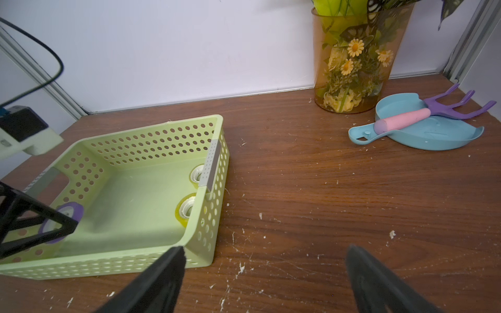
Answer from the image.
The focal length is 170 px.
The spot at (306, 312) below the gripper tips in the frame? yes
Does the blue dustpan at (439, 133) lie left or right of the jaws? right
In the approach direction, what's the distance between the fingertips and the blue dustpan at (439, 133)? 22.4cm
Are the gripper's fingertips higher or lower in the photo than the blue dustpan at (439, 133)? lower
